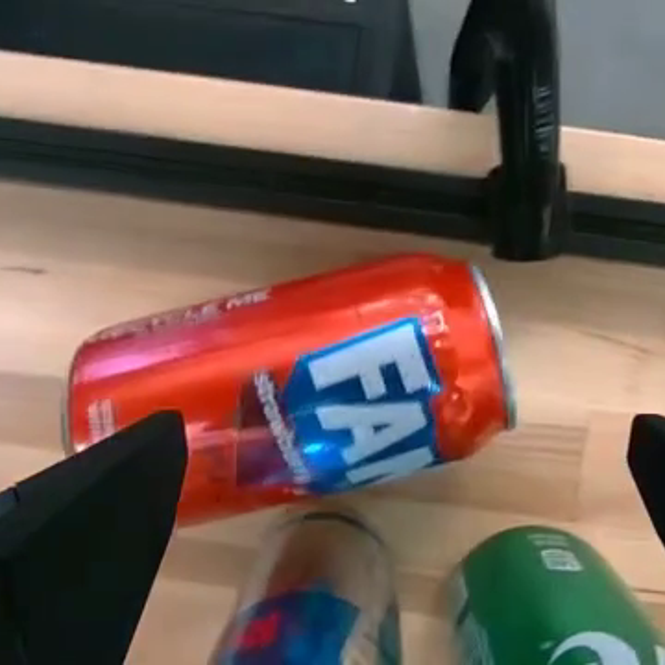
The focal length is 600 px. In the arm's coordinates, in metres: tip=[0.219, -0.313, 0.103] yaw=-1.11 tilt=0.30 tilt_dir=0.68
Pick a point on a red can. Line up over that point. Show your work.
Red can: at (302, 396)
Where the gripper would land: (420, 399)
Offset right in the picture ≈ -0.028 m
Offset up in the picture ≈ 0.000 m
Picture right, in the arm's axes = (cos(yaw), sin(yaw)) = (cos(-1.11), sin(-1.11)) = (0.445, -0.896)
Picture up, in the arm's axes = (-sin(yaw), cos(yaw)) = (0.896, 0.445)
Move = offset right × picture right + offset up × picture up = -0.028 × (0.445, -0.896) + 0.000 × (0.896, 0.445) = (-0.012, 0.025) m
New position = tip + move = (0.219, -0.313) + (-0.012, 0.025) = (0.207, -0.288) m
Length of the move = √((-0.012)² + 0.025²) = 0.028 m
Lined up before the move (within 0.02 m)? 0.028 ≥ 0.02, so no
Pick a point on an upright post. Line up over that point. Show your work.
Upright post: at (521, 130)
Where the gripper would land: (420, 399)
Offset right in the picture ≈ 0.030 m
Offset up in the picture ≈ 0.072 m
Picture right, in the arm's axes = (cos(yaw), sin(yaw)) = (cos(-1.11), sin(-1.11)) = (0.445, -0.896)
Picture up, in the arm's axes = (-sin(yaw), cos(yaw)) = (0.896, 0.445)
Move = offset right × picture right + offset up × picture up = 0.030 × (0.445, -0.896) + 0.072 × (0.896, 0.445) = (0.078, 0.005) m
New position = tip + move = (0.219, -0.313) + (0.078, 0.005) = (0.297, -0.308) m
Length of the move = √(0.078² + 0.005²) = 0.078 m
Lined up before the move (within 0.02 m)? 0.078 ≥ 0.02, so no
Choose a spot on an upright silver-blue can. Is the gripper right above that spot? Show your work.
Upright silver-blue can: at (309, 592)
Where the gripper would land: (420, 399)
Offset right in the picture ≈ -0.028 m
Offset up in the picture ≈ -0.055 m
Picture right, in the arm's axes = (cos(yaw), sin(yaw)) = (cos(-1.11), sin(-1.11)) = (0.445, -0.896)
Picture up, in the arm's axes = (-sin(yaw), cos(yaw)) = (0.896, 0.445)
Move = offset right × picture right + offset up × picture up = -0.028 × (0.445, -0.896) + (-0.055) × (0.896, 0.445) = (-0.062, 0.001) m
New position = tip + move = (0.219, -0.313) + (-0.062, 0.001) = (0.157, -0.312) m
Length of the move = √((-0.062)² + 0.001²) = 0.062 m
Lined up (within 0.02 m)? 0.062 ≥ 0.02, so no
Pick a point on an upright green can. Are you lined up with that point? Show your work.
Upright green can: at (558, 601)
Where the gripper would land: (420, 399)
Offset right in the picture ≈ 0.041 m
Offset up in the picture ≈ -0.062 m
Picture right, in the arm's axes = (cos(yaw), sin(yaw)) = (cos(-1.11), sin(-1.11)) = (0.445, -0.896)
Picture up, in the arm's axes = (-sin(yaw), cos(yaw)) = (0.896, 0.445)
Move = offset right × picture right + offset up × picture up = 0.041 × (0.445, -0.896) + (-0.062) × (0.896, 0.445) = (-0.037, -0.064) m
New position = tip + move = (0.219, -0.313) + (-0.037, -0.064) = (0.182, -0.377) m
Length of the move = √((-0.037)² + (-0.064)²) = 0.074 m
Lined up (within 0.02 m)? 0.074 ≥ 0.02, so no
